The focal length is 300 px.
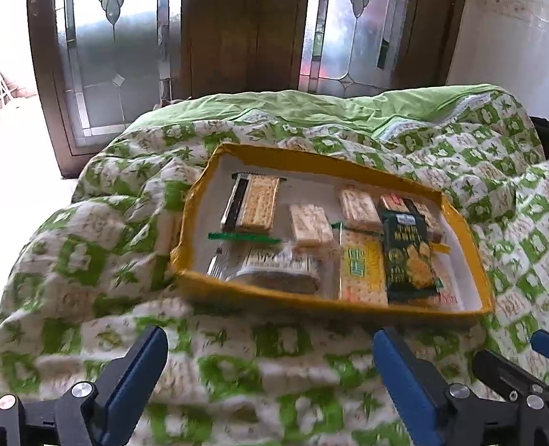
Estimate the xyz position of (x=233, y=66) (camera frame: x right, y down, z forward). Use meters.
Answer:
(-0.139, -0.552, 0.925)

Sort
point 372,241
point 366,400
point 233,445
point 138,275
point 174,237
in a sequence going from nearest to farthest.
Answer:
point 233,445 < point 366,400 < point 138,275 < point 174,237 < point 372,241

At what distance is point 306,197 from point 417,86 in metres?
0.99

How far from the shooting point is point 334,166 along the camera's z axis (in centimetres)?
34.5

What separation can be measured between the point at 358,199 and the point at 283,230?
98 millimetres

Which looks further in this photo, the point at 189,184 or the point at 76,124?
the point at 76,124

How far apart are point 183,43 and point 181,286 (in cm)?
95.9

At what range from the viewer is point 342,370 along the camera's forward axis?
189 millimetres

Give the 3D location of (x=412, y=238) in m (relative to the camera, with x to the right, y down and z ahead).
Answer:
(0.134, 0.013, 0.263)

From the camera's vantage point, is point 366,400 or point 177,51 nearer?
point 366,400

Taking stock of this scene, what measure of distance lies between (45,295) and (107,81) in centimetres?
105.6

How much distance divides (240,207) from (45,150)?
1.39 m

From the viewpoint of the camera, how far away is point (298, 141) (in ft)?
1.18

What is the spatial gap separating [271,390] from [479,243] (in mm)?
322

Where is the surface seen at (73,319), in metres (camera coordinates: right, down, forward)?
(-0.171, 0.078, 0.199)

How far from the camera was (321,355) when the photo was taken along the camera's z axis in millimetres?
204

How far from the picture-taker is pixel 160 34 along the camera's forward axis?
2.704ft

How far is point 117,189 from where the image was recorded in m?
0.30

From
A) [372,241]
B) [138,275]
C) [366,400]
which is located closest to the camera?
[366,400]

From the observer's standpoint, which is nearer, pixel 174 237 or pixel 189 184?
pixel 174 237

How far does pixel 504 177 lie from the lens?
37.4 cm

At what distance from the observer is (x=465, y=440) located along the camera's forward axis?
0.150 feet

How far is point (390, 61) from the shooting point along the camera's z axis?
0.93 meters
